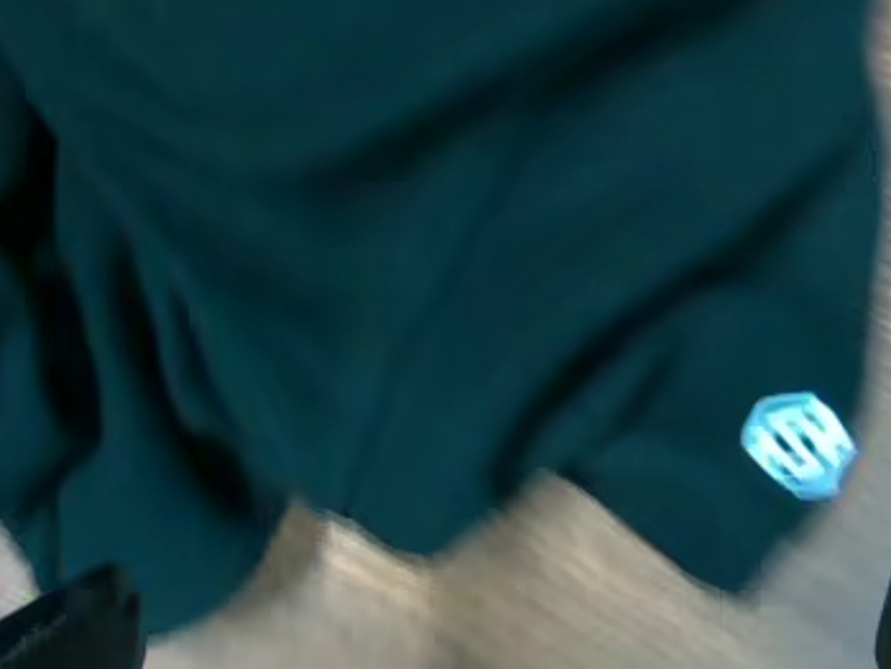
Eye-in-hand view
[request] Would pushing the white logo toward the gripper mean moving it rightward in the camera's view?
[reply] no
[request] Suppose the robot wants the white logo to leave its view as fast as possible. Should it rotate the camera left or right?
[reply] left
